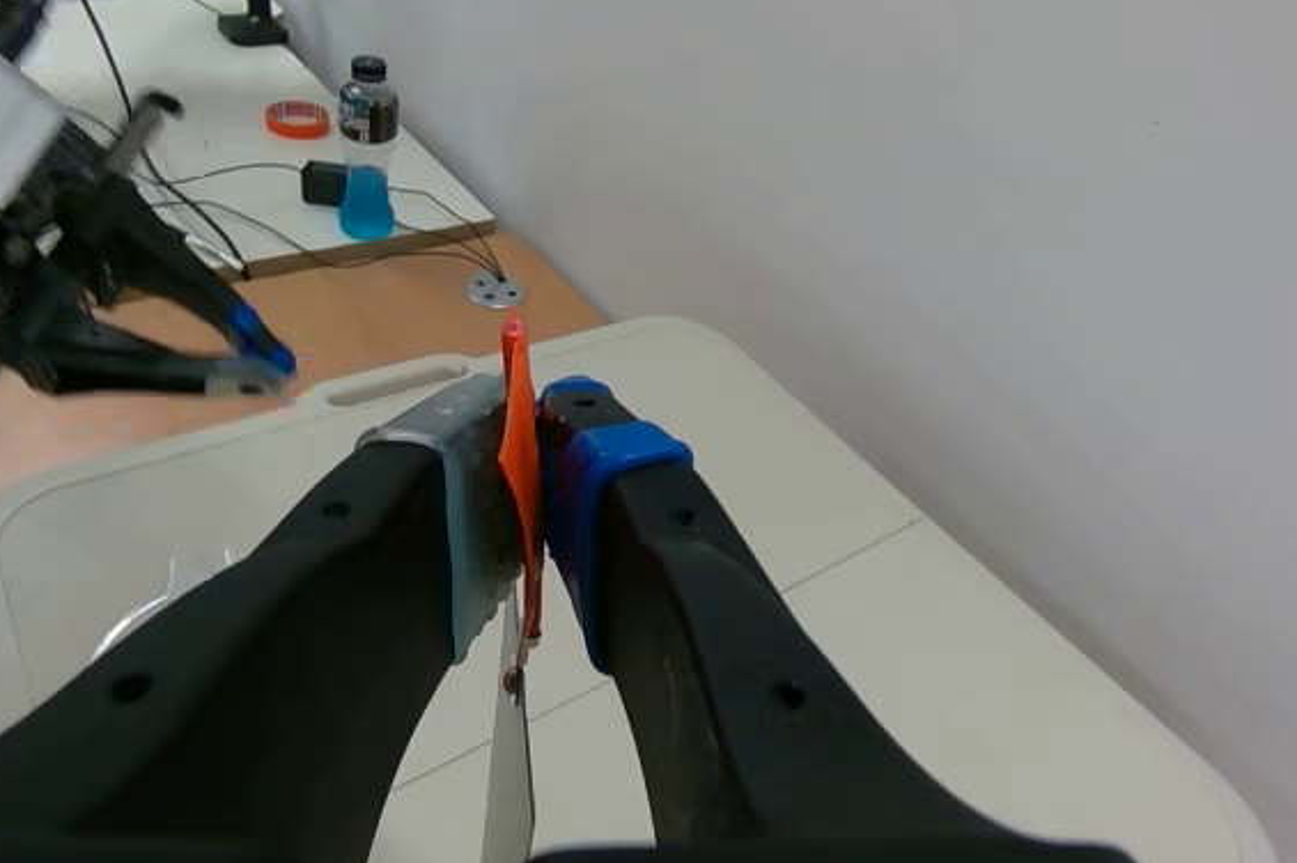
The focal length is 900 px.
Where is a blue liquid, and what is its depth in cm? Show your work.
Pixel: (366, 214)
Edge pixels: (367, 166), (367, 239)
Size in pixels = 239 − 166 = 73 px
True size ≈ 9.1 cm
Depth = focal length × true size / size in pixels = 900 × 9.1 / 73 = 112.2 cm
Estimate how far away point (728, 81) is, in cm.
84.3
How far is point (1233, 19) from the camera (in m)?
0.518
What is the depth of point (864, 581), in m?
0.574
